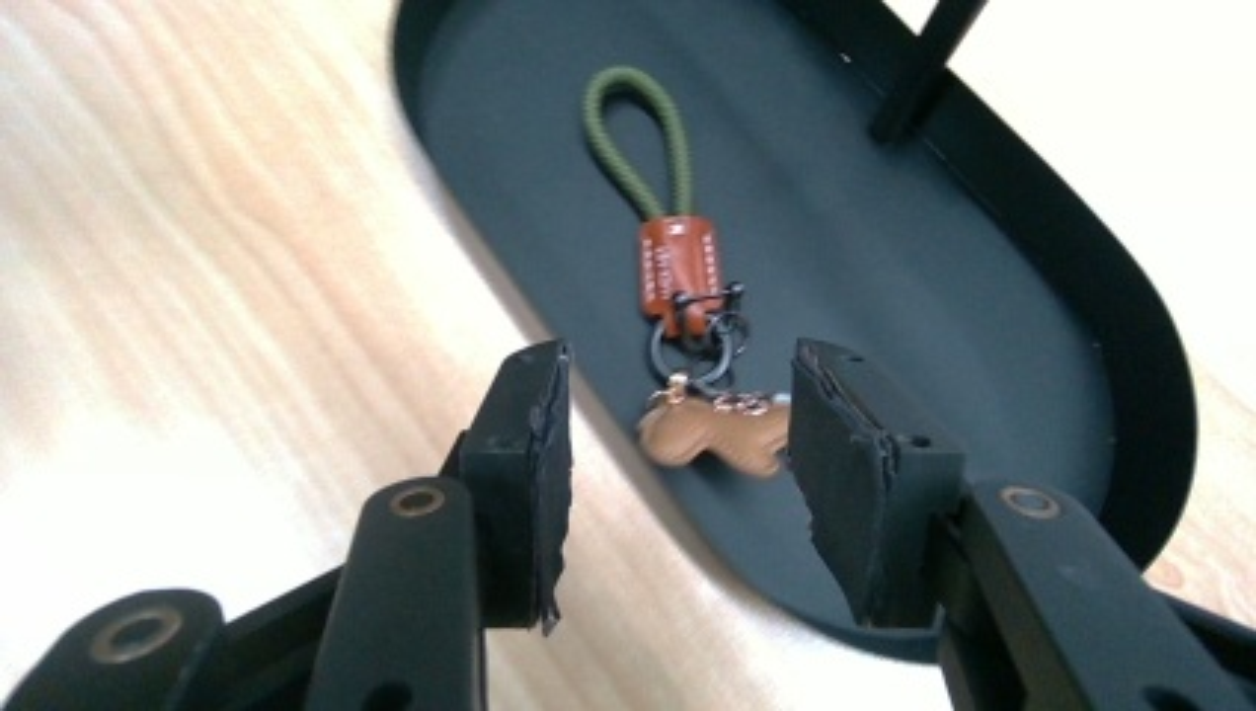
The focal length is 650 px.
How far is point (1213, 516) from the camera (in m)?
0.198
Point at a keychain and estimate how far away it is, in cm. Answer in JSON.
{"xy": [703, 419], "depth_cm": 19.1}
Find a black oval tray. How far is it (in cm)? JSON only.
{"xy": [922, 253], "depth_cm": 22.1}
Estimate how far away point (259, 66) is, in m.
0.245
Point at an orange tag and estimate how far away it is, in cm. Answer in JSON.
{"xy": [676, 238], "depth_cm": 21.8}
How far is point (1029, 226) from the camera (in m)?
0.212
